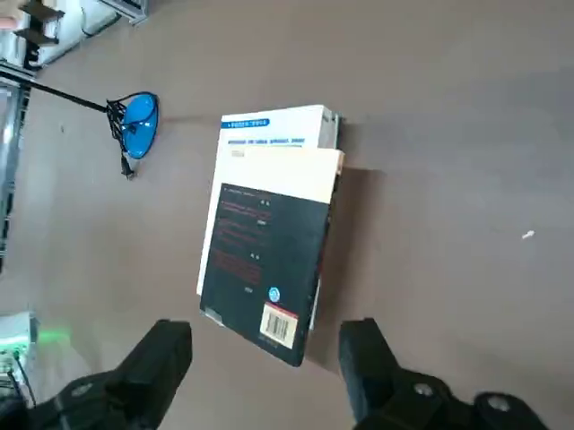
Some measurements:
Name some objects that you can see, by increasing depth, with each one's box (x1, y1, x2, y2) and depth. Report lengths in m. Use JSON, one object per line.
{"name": "white book", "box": [196, 105, 340, 296], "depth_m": 0.349}
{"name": "black and white book", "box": [200, 146, 344, 366], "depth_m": 0.361}
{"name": "blue round disc", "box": [122, 94, 159, 159], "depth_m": 0.705}

